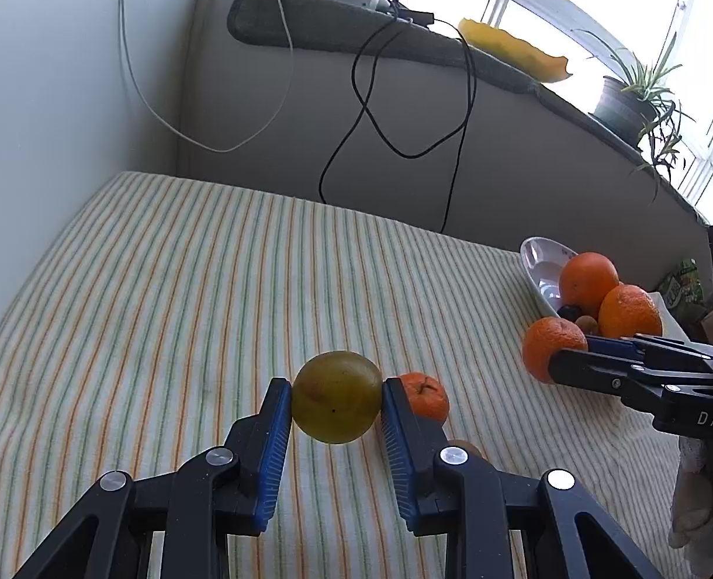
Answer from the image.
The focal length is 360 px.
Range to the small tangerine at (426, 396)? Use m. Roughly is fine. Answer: 0.17
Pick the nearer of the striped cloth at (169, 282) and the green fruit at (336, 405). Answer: green fruit
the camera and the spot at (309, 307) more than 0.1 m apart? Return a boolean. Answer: true
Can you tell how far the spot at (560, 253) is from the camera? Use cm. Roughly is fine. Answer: 37
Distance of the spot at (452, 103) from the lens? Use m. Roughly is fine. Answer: 0.44
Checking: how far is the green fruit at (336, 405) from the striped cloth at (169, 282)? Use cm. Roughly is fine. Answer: 15
